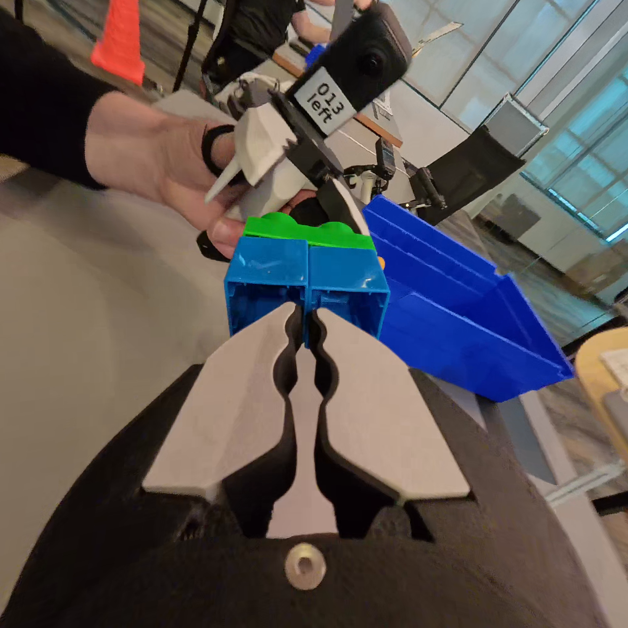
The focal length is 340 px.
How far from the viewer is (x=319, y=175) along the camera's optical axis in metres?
0.249

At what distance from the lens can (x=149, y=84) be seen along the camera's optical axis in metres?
2.378

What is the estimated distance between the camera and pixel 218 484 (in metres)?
0.063

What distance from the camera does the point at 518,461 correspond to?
0.430 meters

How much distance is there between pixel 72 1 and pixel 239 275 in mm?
3782

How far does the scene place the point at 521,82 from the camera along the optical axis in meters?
4.502

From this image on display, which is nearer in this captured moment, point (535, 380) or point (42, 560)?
point (42, 560)

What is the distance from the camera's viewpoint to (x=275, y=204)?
247 millimetres

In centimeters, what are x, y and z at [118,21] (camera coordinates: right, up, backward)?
(-116.2, 172.7, -206.3)

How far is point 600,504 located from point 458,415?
2099 millimetres

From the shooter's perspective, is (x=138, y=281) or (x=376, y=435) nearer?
(x=376, y=435)

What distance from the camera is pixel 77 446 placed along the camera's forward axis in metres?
0.193

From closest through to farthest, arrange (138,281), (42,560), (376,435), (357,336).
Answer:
1. (42,560)
2. (376,435)
3. (357,336)
4. (138,281)

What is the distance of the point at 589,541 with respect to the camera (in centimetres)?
40.2

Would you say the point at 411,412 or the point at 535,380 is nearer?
the point at 411,412

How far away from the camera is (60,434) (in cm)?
19.3

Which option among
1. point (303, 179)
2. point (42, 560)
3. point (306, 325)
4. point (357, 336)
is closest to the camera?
point (42, 560)

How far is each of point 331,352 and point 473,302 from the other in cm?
58.0

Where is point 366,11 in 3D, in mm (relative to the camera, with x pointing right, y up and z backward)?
(32, 183, -216)

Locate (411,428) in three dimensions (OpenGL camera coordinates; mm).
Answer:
(22, -26, -77)

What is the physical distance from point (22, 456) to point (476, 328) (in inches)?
15.22

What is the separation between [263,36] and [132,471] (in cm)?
241.6

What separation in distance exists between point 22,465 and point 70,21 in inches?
131.64
